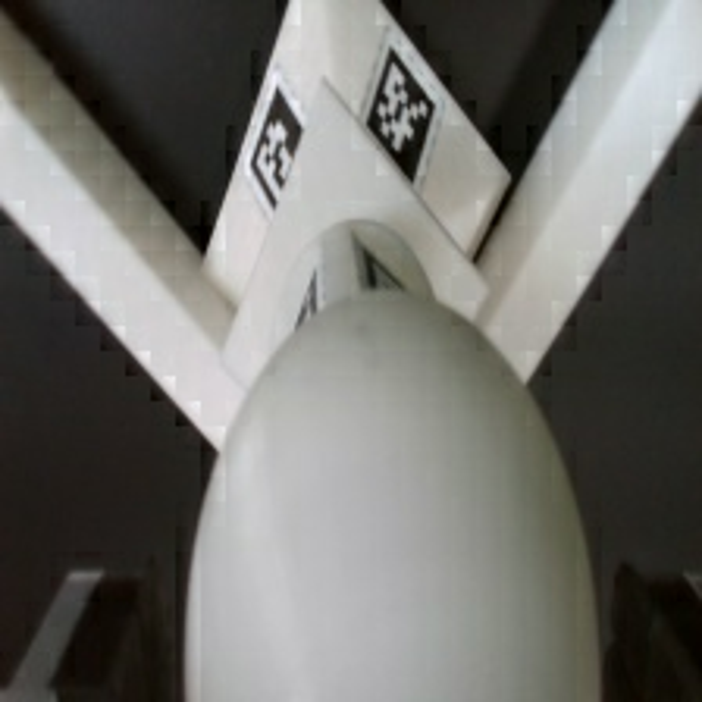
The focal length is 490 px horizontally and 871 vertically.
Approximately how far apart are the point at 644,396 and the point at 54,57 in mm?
250

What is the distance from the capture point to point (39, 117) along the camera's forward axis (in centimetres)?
16.5

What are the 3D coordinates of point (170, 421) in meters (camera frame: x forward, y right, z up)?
(0.218, -0.082, -0.019)

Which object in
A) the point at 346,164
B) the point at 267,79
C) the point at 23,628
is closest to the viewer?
the point at 346,164

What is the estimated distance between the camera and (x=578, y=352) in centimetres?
21.3

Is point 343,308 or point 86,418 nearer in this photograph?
point 343,308

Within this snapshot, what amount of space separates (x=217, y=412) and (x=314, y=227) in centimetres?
7.2

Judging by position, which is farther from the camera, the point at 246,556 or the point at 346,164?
the point at 346,164

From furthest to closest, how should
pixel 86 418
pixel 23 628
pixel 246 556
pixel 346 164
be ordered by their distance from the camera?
pixel 23 628, pixel 86 418, pixel 346 164, pixel 246 556

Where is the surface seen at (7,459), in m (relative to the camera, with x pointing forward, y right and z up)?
(0.221, -0.155, -0.029)

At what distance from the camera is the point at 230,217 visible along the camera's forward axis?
7.43 inches

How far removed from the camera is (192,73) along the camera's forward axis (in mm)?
184

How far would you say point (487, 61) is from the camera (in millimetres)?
184

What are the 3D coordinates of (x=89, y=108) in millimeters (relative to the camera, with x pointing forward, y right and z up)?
(186, -100, 50)

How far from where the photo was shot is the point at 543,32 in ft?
0.596

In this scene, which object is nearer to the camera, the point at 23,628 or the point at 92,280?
the point at 92,280

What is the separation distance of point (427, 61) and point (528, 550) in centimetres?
14.6

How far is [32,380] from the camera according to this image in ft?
0.697

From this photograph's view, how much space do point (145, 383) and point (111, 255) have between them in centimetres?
5.2

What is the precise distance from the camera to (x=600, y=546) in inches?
9.35

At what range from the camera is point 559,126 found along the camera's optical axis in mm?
176

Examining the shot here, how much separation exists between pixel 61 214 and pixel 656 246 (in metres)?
0.223

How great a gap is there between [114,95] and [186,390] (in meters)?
0.068
